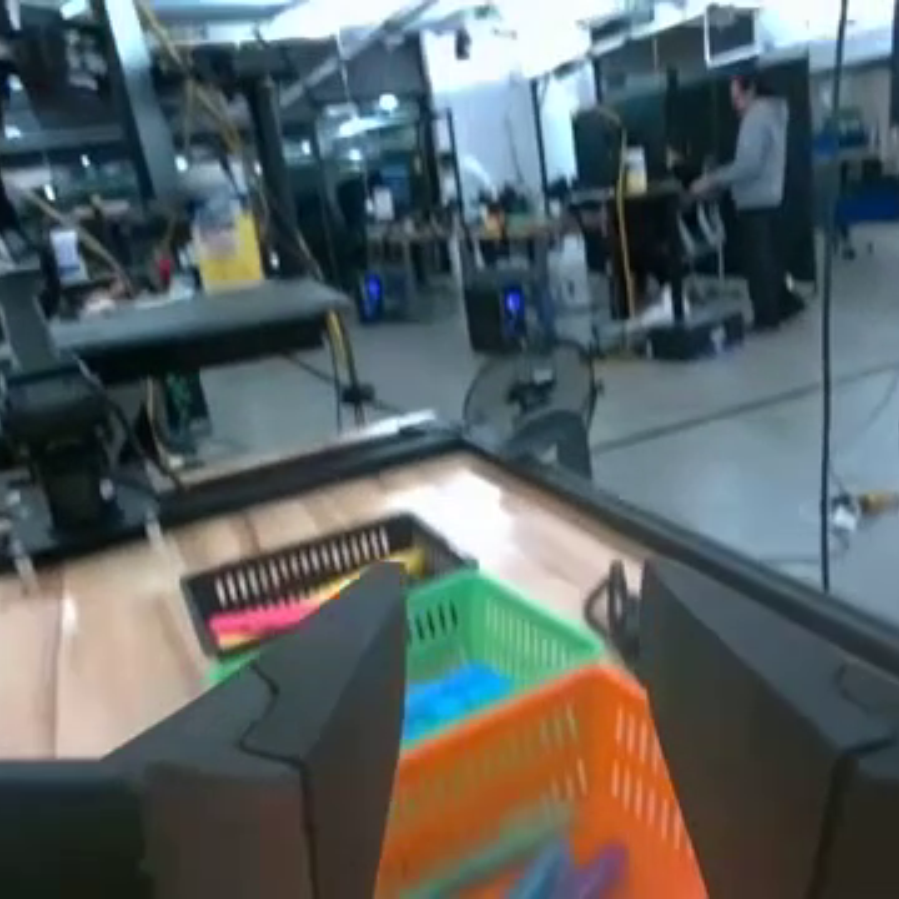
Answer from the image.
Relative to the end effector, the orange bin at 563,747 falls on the right.
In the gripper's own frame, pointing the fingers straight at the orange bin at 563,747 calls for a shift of 36mm right and 181mm down.
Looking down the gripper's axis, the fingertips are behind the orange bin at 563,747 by 181mm.
